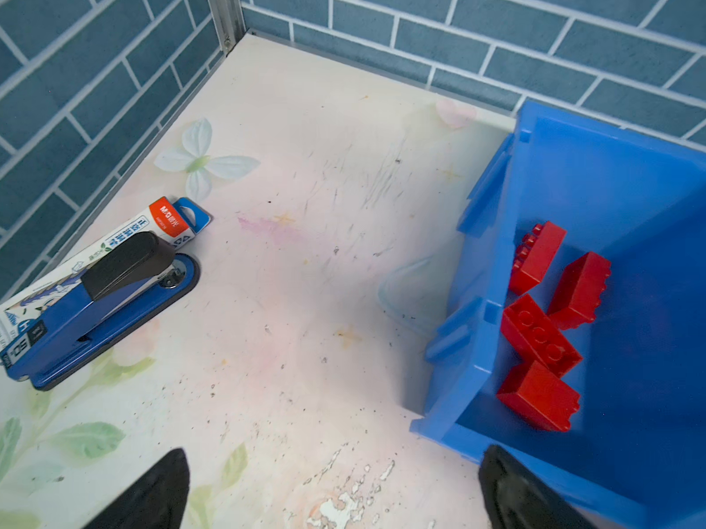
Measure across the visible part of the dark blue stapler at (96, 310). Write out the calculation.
True size ≈ 5.6 cm
Edges: (78, 285), (118, 341)
Size in the image = sqrt((118 - 78)^2 + (341 - 285)^2) = 69 px
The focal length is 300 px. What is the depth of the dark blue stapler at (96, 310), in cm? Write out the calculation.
Distance = focal length * true size / size in the image = 300 * 5.6 / 69 = 24.3 cm
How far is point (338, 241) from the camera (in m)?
0.311
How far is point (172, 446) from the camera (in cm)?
23.9
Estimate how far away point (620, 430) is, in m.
0.217
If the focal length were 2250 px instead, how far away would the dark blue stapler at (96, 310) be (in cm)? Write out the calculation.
Distance = focal length * true size / size in the image = 2250 * 5.6 / 69 = 182.6 cm
